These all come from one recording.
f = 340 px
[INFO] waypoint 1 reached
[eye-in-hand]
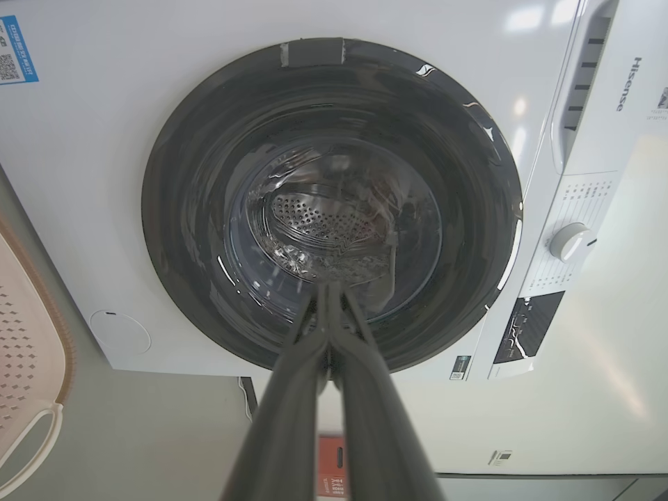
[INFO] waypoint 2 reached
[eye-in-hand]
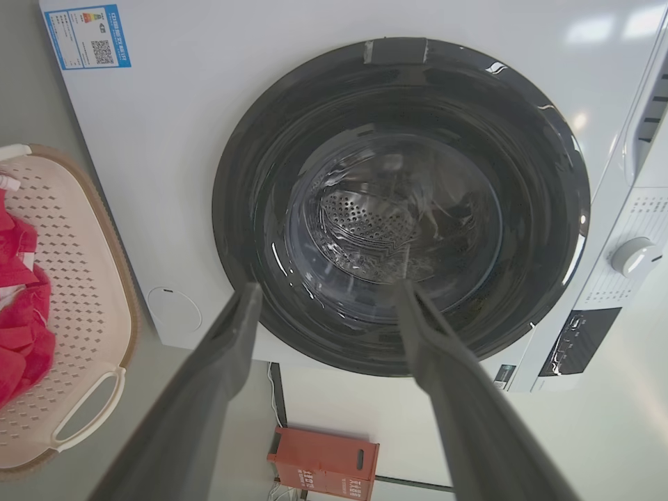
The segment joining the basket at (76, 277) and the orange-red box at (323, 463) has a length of 163.4cm.
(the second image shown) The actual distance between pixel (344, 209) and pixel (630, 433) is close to 121.2cm.
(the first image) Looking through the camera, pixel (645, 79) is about 40.6cm away.
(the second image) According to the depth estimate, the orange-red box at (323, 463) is 167.6cm from the camera.
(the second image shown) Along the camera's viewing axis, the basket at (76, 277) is 45.2cm out.
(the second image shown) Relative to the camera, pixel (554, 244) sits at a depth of 45.6cm.
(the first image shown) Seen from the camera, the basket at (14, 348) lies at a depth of 42.9cm.
